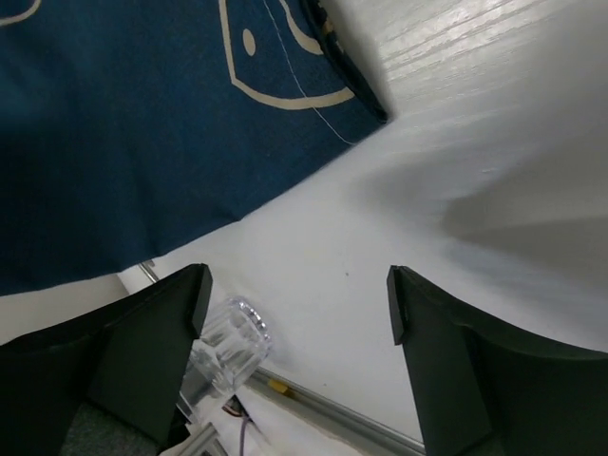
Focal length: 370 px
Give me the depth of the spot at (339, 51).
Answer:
13.7 centimetres
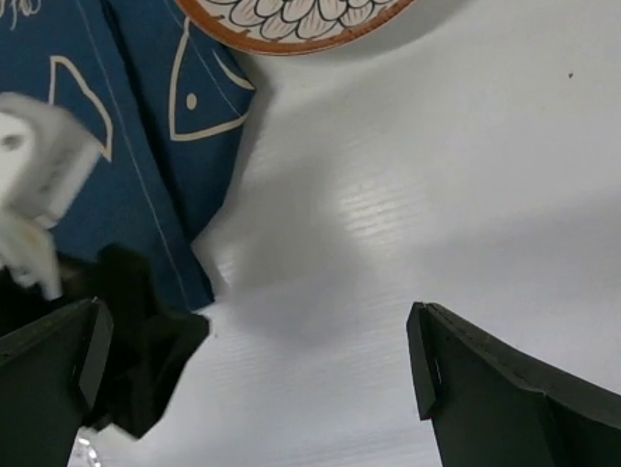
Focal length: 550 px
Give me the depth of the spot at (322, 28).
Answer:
32.1 centimetres
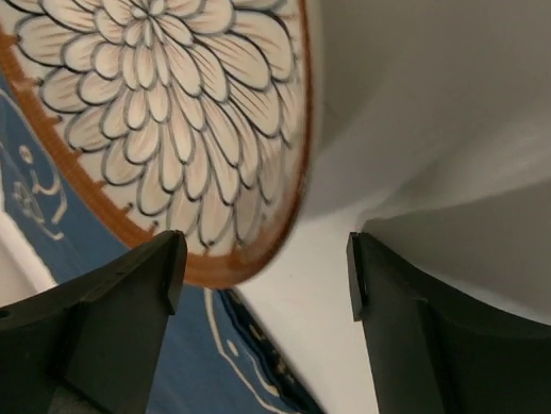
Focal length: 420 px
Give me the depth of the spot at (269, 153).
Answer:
14.0 centimetres
